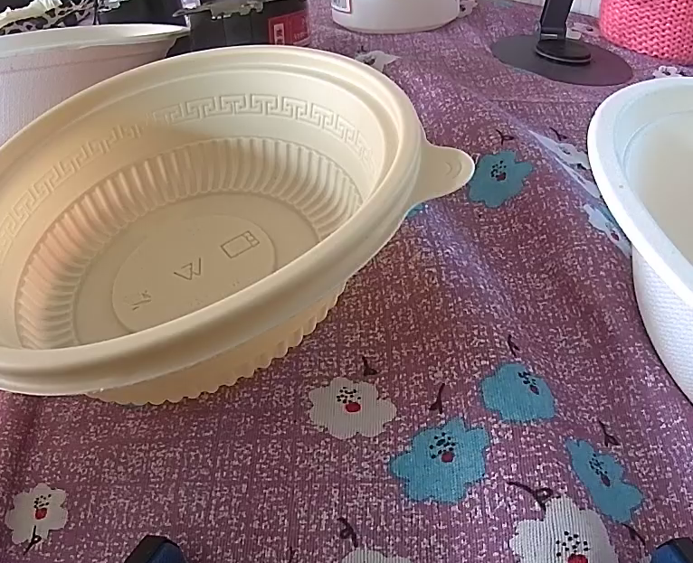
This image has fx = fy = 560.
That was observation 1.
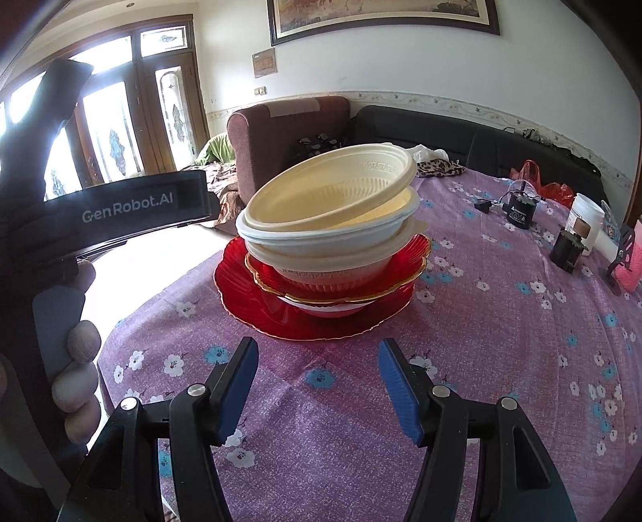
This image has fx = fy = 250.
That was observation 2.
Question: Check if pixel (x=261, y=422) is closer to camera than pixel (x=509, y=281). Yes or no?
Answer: Yes

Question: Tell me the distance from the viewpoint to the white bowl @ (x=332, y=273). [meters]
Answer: About 0.158 m

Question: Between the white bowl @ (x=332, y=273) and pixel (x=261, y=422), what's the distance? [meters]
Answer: About 0.126 m

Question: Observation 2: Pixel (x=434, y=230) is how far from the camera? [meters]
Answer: About 0.348 m

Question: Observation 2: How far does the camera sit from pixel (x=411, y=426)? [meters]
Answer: About 0.066 m

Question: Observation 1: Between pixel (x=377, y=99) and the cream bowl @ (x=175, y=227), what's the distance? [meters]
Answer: About 0.086 m

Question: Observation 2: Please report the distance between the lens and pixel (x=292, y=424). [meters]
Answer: About 0.162 m

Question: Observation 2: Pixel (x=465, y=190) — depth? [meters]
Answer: About 0.477 m

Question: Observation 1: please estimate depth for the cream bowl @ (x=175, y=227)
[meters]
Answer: About 0.196 m

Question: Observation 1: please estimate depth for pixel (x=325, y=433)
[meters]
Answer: About 0.129 m

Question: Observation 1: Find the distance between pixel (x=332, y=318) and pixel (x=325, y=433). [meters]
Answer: About 0.037 m

